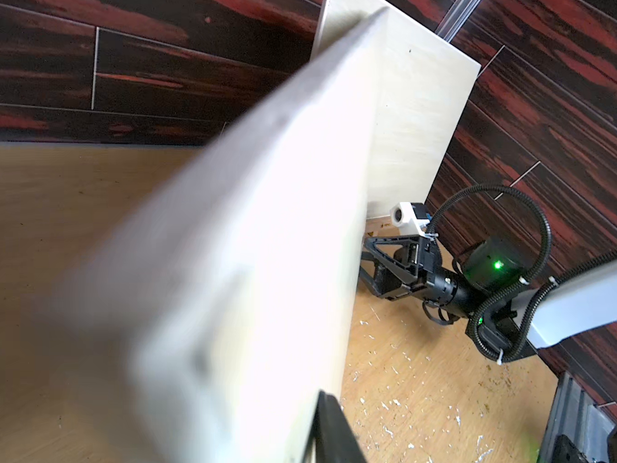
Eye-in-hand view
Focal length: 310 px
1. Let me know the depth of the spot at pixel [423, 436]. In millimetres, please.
approximately 431 mm
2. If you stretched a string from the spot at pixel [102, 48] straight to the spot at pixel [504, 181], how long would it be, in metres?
approximately 0.81 m
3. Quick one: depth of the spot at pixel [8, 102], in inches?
approximately 14 in
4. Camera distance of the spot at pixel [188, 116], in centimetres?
approximately 51 cm
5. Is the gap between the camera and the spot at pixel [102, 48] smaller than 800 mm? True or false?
true
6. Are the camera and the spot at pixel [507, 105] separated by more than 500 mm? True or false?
true
